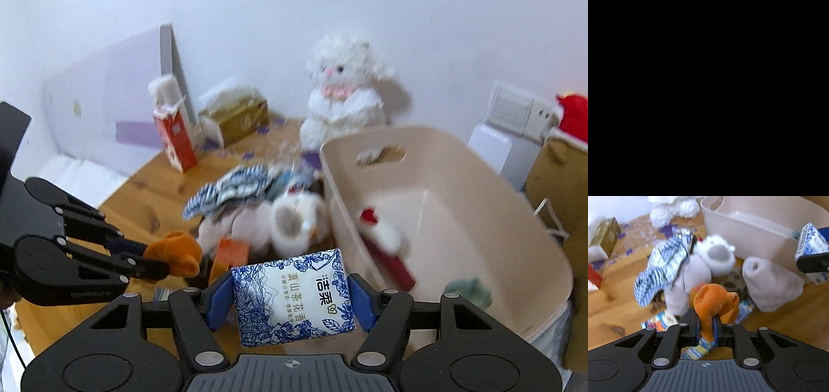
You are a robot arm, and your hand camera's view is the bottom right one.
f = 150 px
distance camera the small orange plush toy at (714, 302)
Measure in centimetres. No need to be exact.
14

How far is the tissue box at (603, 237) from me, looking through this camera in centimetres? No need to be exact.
34

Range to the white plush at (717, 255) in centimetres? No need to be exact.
27

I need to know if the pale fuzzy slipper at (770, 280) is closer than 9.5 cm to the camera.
no

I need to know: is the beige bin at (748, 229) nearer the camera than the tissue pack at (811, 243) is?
no

